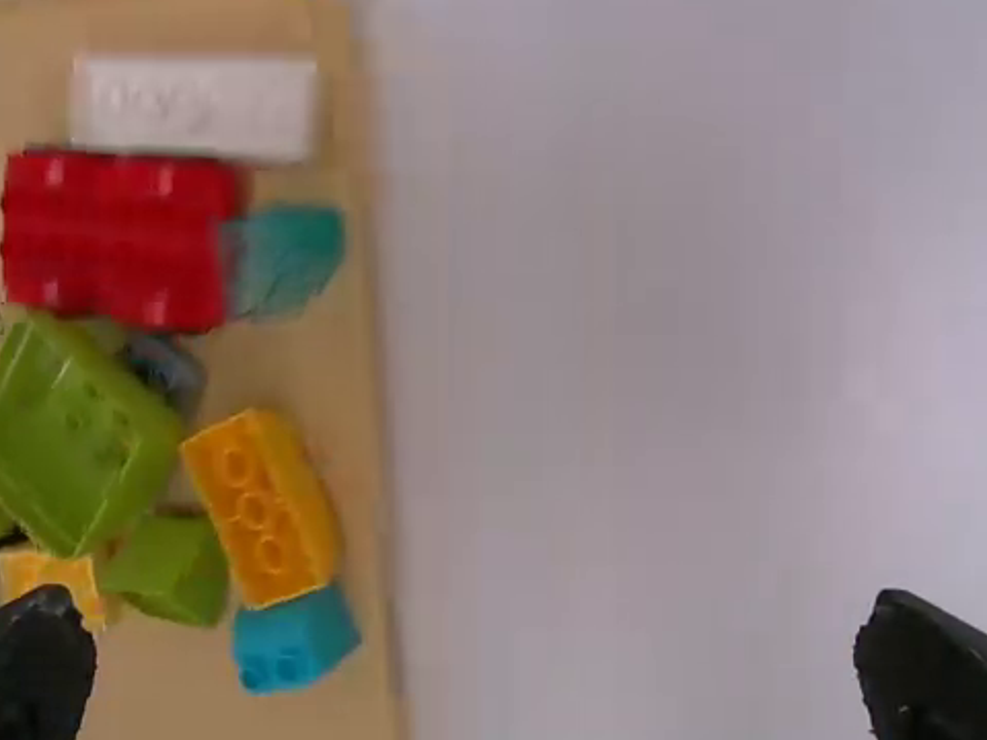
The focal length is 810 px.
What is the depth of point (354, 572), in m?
0.288
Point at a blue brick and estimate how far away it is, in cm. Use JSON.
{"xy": [295, 642], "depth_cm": 26.7}
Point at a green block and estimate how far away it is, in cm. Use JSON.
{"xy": [62, 430], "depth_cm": 28.4}
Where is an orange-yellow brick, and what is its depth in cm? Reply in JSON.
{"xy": [264, 506], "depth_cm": 27.0}
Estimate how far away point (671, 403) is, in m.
0.248
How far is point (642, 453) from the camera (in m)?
0.253
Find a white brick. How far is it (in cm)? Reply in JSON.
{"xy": [194, 107], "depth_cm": 27.1}
